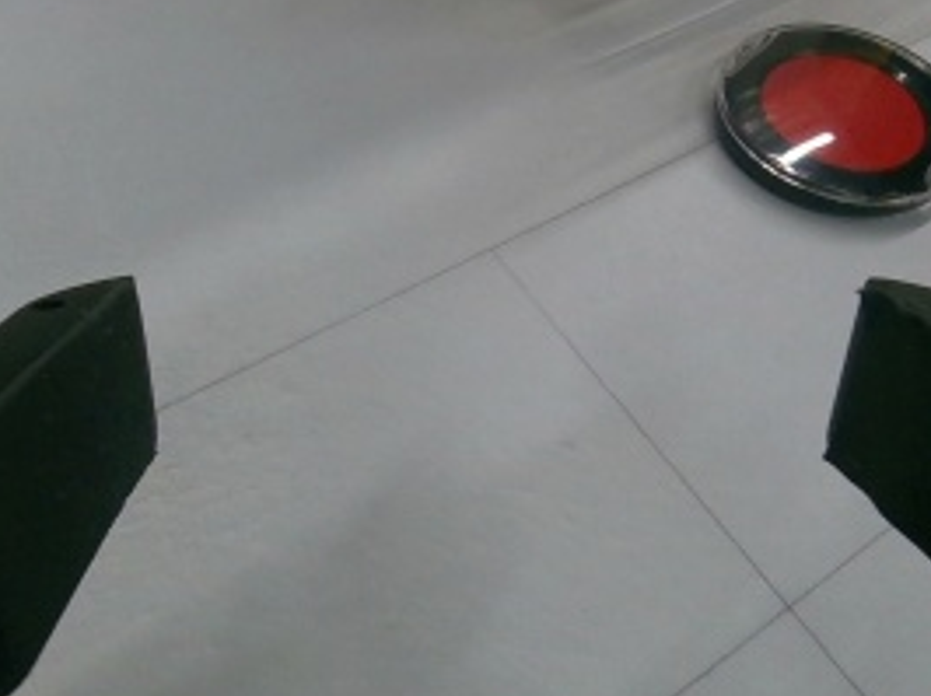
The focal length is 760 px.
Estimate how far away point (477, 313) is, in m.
0.160
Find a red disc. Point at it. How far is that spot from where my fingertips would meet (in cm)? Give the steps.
Where the fingertips would meet: pixel (478, 345), depth ≈ 10.8 cm
Red disc: pixel (845, 110), depth ≈ 18.6 cm
Ahead = object depth - fingertip depth = 18.6 - 10.8 = 7.8 cm
Right of the fingertips ≈ 9.4 cm
Down from the fingertips ≈ -6.2 cm
Distance = sqrt(ahead^2 + right^2 + down^2) = sqrt(7.8^2 + 9.4^2 + (-6.2)^2) = 13.7 cm
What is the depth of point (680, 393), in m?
0.152
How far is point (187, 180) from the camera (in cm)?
17.5
